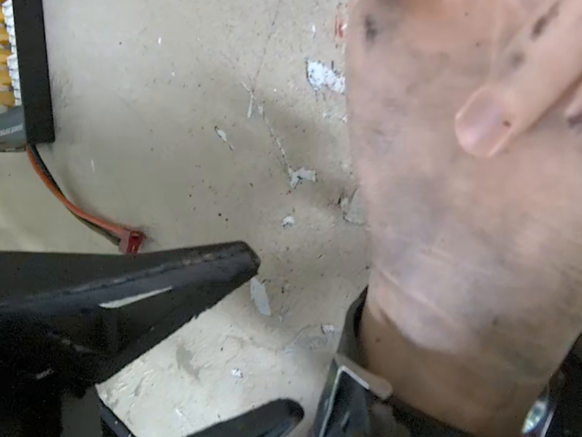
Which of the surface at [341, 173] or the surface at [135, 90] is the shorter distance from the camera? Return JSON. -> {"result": "surface at [341, 173]"}
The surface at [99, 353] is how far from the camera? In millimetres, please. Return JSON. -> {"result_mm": 180}
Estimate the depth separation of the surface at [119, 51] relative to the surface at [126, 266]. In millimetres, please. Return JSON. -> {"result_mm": 150}
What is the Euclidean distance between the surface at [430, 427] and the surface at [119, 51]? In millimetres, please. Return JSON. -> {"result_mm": 272}
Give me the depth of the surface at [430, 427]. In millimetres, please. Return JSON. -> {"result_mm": 100}
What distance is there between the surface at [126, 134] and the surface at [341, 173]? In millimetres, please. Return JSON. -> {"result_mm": 165}
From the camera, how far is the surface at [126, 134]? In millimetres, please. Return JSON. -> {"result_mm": 307}
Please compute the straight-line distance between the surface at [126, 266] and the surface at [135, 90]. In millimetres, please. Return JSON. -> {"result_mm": 168}
